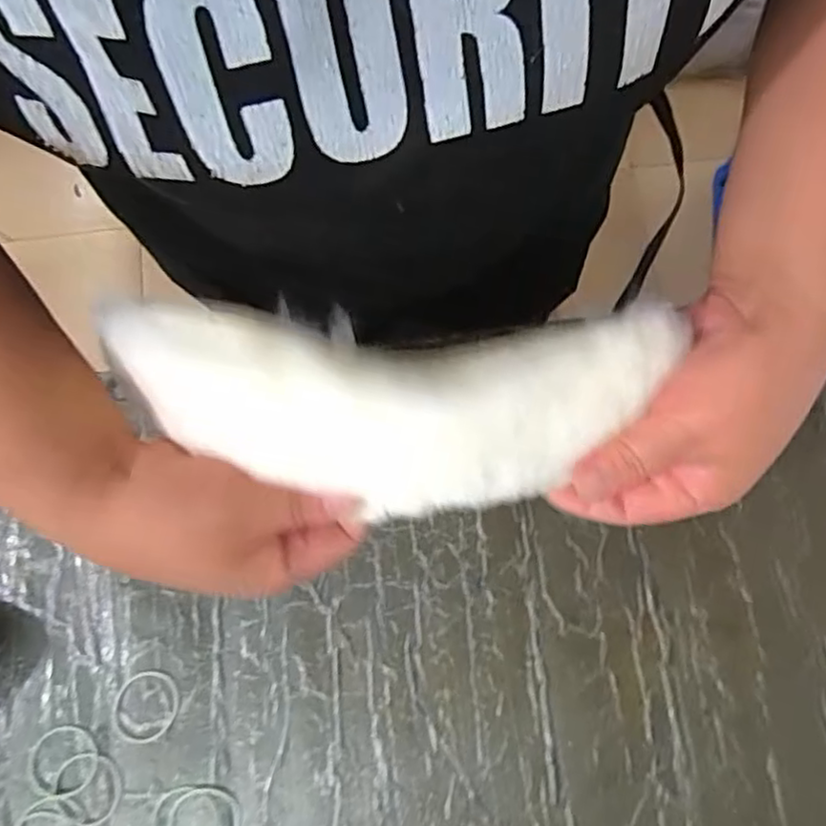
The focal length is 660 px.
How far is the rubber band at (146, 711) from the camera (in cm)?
41.2
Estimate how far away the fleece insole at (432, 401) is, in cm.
25.9
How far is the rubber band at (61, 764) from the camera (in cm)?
40.9
